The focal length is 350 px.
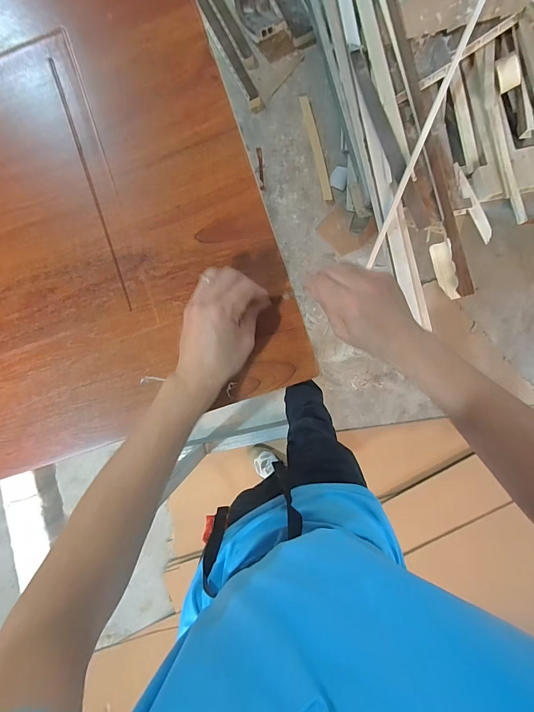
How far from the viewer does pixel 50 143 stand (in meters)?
0.43

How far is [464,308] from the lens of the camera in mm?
1383

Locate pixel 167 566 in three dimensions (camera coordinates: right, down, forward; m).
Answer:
(-0.412, 0.876, 1.437)

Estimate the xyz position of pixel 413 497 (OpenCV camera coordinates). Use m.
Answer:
(0.538, 0.518, 1.268)

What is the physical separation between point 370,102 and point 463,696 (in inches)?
48.20

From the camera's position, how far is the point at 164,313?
426mm

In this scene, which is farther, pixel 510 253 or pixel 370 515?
pixel 510 253

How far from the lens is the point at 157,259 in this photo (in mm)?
426

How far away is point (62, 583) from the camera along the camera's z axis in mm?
272

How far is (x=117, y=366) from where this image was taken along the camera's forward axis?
0.43 meters

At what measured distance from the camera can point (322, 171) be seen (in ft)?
4.61

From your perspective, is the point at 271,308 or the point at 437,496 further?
the point at 437,496

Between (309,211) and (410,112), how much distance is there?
1.601ft

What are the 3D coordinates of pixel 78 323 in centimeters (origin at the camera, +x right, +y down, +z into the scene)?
(-23.9, -4.1, 43.7)

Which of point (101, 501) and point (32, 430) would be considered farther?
point (32, 430)

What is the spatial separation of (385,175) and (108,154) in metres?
0.81

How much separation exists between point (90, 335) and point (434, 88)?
1145mm

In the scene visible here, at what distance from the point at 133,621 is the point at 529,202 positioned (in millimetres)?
2113

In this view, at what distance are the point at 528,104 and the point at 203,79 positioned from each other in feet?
3.55

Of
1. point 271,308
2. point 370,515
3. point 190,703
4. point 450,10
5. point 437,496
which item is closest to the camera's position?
point 190,703

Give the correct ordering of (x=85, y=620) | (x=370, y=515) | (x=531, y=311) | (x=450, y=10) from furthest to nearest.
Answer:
(x=531, y=311) > (x=450, y=10) > (x=370, y=515) > (x=85, y=620)

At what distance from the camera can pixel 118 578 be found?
0.31 meters

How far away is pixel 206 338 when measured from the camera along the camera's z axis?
1.156 ft
